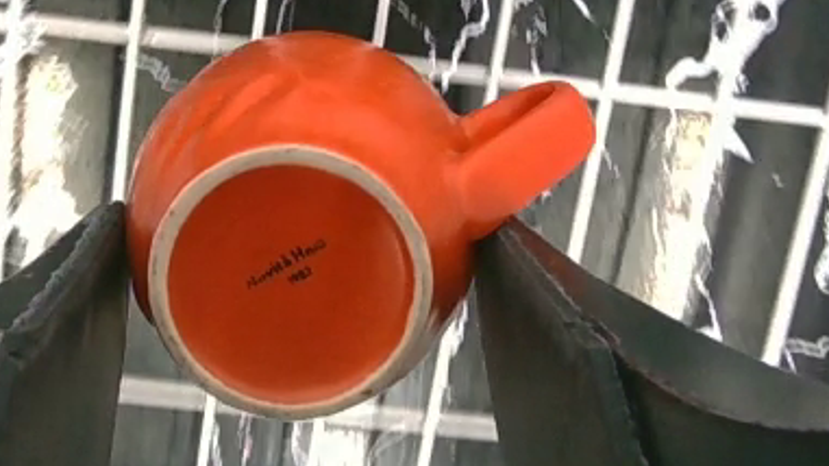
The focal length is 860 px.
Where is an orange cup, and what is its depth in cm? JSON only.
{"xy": [312, 201], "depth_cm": 11.5}
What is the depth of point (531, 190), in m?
0.136
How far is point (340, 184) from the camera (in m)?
0.114
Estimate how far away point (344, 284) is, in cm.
11.6
